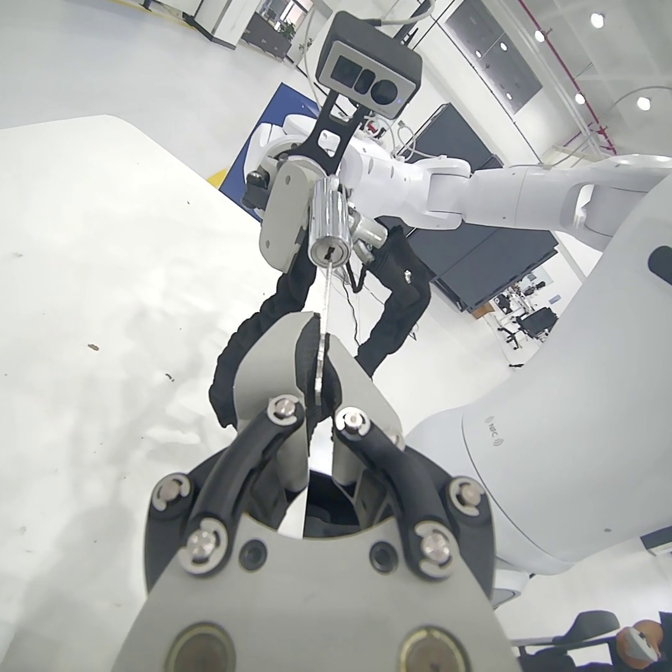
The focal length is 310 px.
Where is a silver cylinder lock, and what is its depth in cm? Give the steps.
Location: (330, 238)
Endpoints: (310, 221), (349, 221)
Size in the image = 349 - 310 = 39 px
Actual size ≈ 1.8 cm
Distance = focal length * actual size / size in the image = 310 * 1.8 / 39 = 14.3 cm
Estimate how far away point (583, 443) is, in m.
0.278
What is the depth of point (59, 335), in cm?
29.4
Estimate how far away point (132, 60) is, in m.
2.360
